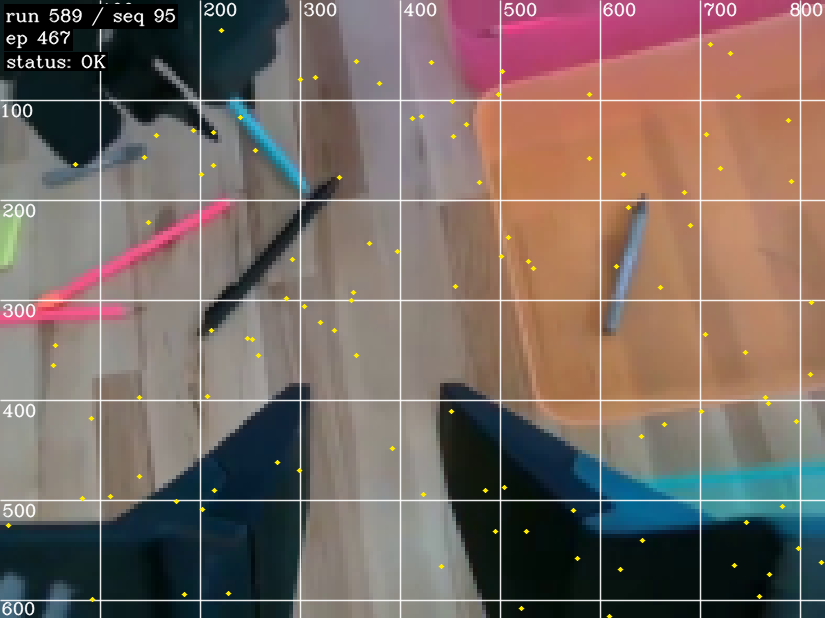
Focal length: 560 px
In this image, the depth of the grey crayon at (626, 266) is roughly 33 centimeters.
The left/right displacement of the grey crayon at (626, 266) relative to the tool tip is 17 centimeters to the right.
